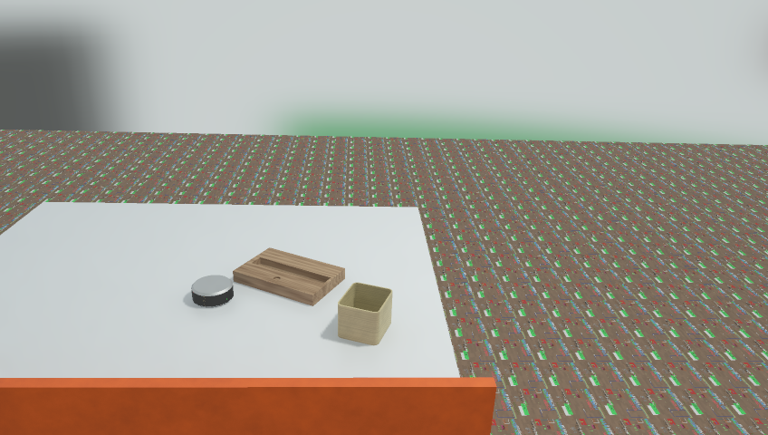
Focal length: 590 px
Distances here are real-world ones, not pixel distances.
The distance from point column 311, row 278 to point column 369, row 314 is 270 mm.
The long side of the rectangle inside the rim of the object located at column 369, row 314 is 90 mm.
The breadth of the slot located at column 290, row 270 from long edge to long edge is 32 mm.
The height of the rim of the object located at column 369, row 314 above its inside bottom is 71 mm.
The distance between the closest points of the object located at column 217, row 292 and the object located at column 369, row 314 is 257 mm.
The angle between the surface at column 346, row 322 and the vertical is 0 deg.
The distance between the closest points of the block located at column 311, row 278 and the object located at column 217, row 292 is 34 mm.
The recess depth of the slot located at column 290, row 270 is 16 mm.
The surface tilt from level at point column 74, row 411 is 90 deg.
